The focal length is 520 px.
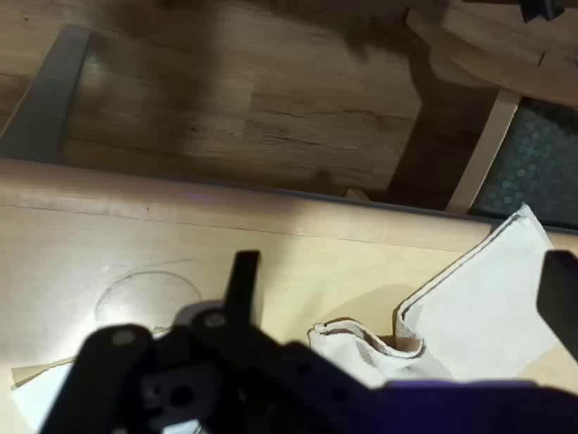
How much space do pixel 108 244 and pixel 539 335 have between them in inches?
21.02

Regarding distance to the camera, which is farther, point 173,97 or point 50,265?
point 173,97

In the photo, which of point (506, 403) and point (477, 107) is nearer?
point (506, 403)

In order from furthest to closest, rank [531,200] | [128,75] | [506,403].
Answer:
[128,75], [531,200], [506,403]

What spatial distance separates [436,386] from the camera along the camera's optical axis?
98mm

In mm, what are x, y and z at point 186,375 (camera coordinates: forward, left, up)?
(113, 22, -35)

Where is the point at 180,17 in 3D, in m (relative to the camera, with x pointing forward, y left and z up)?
(1.095, 0.226, 0.419)

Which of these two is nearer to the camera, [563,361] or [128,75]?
[563,361]

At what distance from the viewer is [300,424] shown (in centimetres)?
8.5

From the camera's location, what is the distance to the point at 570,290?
13.9 centimetres

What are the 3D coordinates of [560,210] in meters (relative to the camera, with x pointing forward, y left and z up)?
(1.014, -0.543, 0.013)

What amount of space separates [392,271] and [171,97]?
0.80m

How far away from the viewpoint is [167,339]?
11.8 cm

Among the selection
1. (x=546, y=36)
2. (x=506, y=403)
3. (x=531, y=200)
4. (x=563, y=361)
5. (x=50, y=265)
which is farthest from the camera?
(x=546, y=36)

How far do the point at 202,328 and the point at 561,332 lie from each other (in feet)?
0.34

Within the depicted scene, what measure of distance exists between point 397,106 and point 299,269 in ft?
3.19

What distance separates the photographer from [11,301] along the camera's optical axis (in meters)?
0.39

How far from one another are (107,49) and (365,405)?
3.710ft

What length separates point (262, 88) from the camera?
1222 mm

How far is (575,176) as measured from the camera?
0.99 m

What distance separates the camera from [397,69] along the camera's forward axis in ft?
4.31

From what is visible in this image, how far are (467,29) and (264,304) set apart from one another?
111.0cm

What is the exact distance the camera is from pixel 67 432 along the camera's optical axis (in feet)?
0.28
